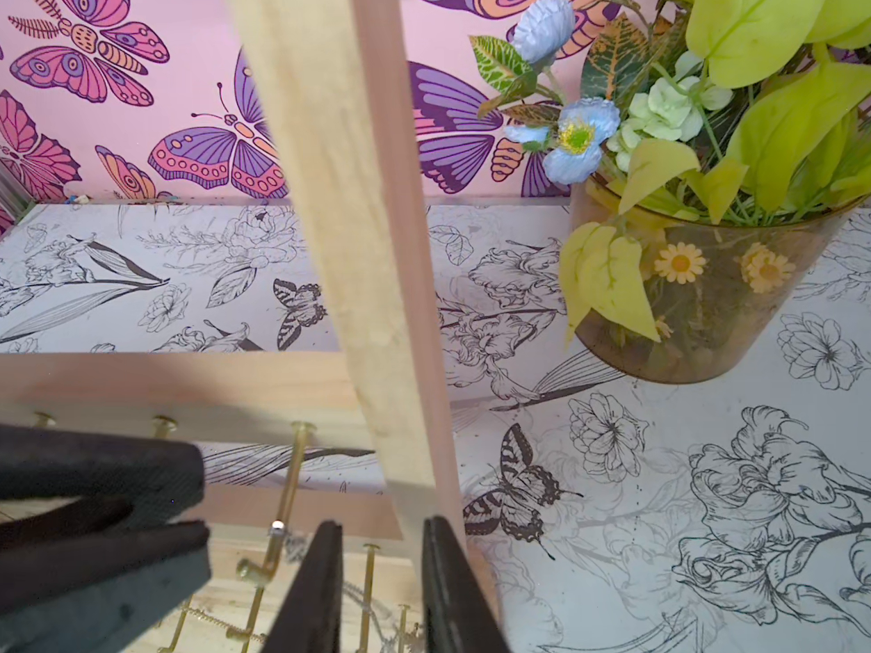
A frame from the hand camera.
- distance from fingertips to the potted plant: 30.9 cm.
